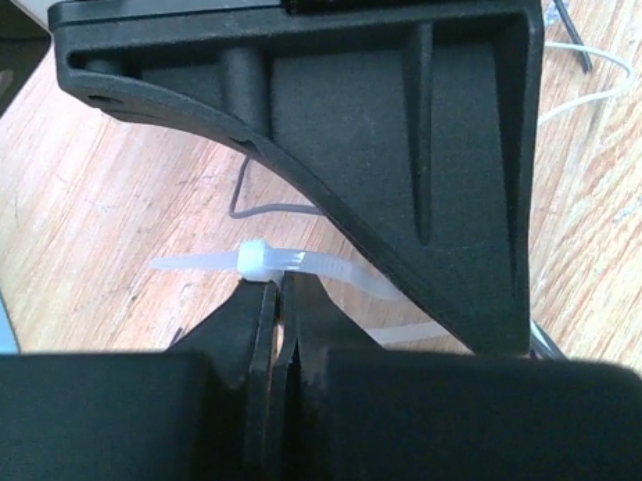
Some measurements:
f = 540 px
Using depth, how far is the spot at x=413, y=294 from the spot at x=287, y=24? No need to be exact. Around 0.07 meters, point to point.
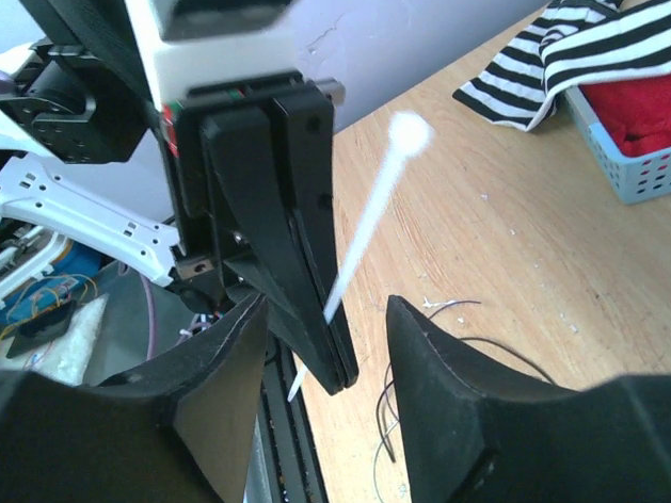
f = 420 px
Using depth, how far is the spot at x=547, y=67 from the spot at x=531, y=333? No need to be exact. Around 0.31 meters, point to point.
